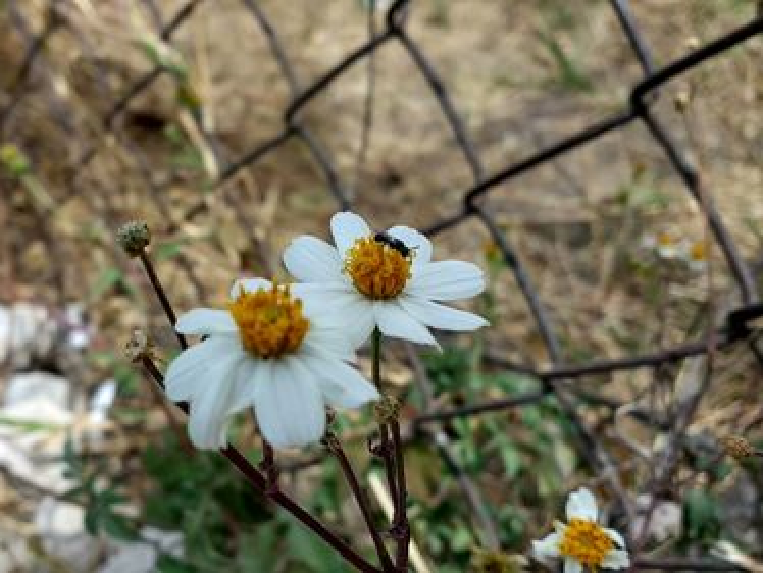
Camera distance of the spot at pixel <317, 270>? Answer in a sentence.
Answer: I'd estimate 9.4 inches.
What distance is the yellow flower center located at <270, 321> from the camera at? Tell me briefly.
Answer: Looks like 8.4 inches.
Along the viewing direction, how far away is the white daisy flower located at <264, 368>? Answer in a sentence.
Answer: I'd say 8.4 inches.
Checking: how far is the white petal located at <441, 315> from my camera right now? Tell me briefly.
Answer: 9.1 inches.
How much is the distance from the yellow flower center located at <270, 321> to the white daisy flower located at <264, 368>? Tell me briefly.
Answer: Around 0.3 inches.
Under 13 inches from the camera, the spot at pixel <249, 396>?
Answer: Yes
Could you estimate how far the flower stem located at <241, 459> is from the camera? Tell me briefly.
Answer: Depth: 8.5 inches.
